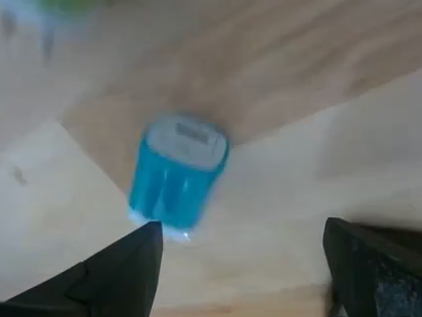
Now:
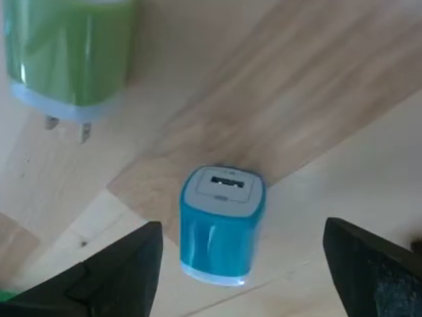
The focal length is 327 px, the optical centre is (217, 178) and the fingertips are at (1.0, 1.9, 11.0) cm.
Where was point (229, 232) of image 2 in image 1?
[186, 184]
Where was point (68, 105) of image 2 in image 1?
[30, 3]
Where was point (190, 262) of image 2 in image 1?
[137, 207]
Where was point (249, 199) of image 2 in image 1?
[212, 154]
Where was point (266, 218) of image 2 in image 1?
[223, 177]
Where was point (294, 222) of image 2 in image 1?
[248, 187]
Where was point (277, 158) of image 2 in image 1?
[245, 119]
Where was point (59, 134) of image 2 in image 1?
[14, 42]
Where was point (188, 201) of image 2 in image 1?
[150, 146]
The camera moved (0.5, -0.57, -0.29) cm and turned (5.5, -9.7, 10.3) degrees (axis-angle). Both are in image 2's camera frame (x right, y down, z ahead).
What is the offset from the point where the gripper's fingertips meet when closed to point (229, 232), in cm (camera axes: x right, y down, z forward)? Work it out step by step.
Same point in image 1: (186, 184)
Lens distortion: small
Corrected for the turn = (186, 184) rotated by (-5.5, 9.7, -10.3) degrees = (246, 216)
Disparity in x = 246 − 229 = 17 px
Pixels from centre = 246 − 217 = 29 px
Depth = (focal length × move right − pixels from centre × move ahead) ÷ disparity = (327 × 0.5 − 29 × (-0.29)) ÷ 17 = (163.5 − (-8.41)) ÷ 17 = 171.91 ÷ 17 = 10.1 cm
Right of the camera = (x − centre x) × depth ÷ focal length = (229 − 217) × 10.1 ÷ 327 = 0.4 cm
Down from the camera = (y − centre y) × depth ÷ focal length = (232 − 178) × 10.1 ÷ 327 = 1.7 cm
Offset = (right, down, depth) − fingertips = (0.4, 1.7, 10.1) − (1.0, 1.9, 11.0) = (-0.6, -0.2, -0.9) cm
If I closed now, would that point be between the fingertips? yes
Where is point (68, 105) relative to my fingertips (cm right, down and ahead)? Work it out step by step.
Same point in image 1: (30, 3)
Lens distortion: small
Corrected for the turn = (30, 3) rotated by (-5.5, 9.7, -10.3) degrees = (81, 80)
Disparity in y = 80 − 105 = -25 px
Pixels from centre = 80 − 178 = -98 px
Depth = (focal length × move down − pixels from centre × move ahead) ÷ disparity = (327 × (-0.57) − (-98) × (-0.29)) ÷ (-25) = (-186.39 − 28.42) ÷ (-25) = -214.81 ÷ (-25) = 8.6 cm
Right of the camera = (x − centre x) × depth ÷ focal length = (68 − 217) × 8.6 ÷ 327 = -3.9 cm
Down from the camera = (y − centre y) × depth ÷ focal length = (105 − 178) × 8.6 ÷ 327 = -1.9 cm
Offset = (right, down, depth) − fingertips = (-3.9, -1.9, 8.6) − (1.0, 1.9, 11.0) = (-4.9, -3.8, -2.4) cm
If I closed now, would that point be between the fingertips? no
